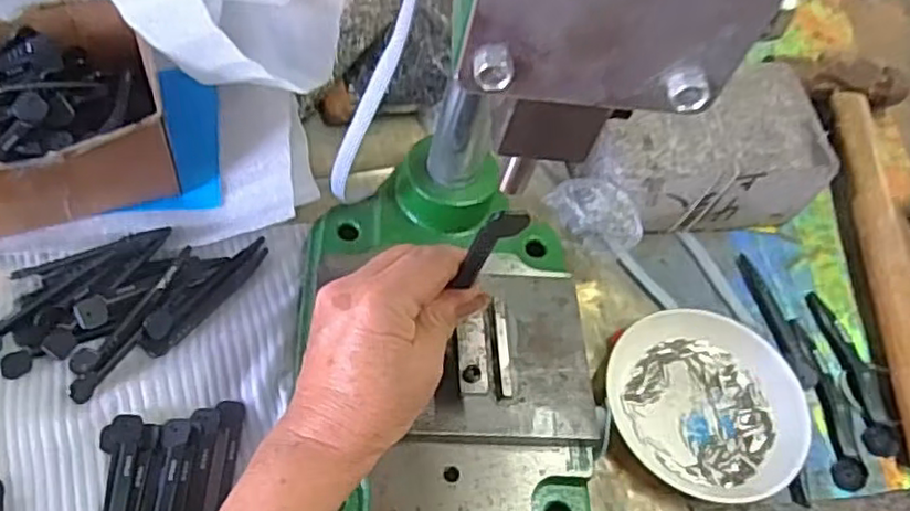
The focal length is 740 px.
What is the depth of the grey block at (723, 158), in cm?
51.0
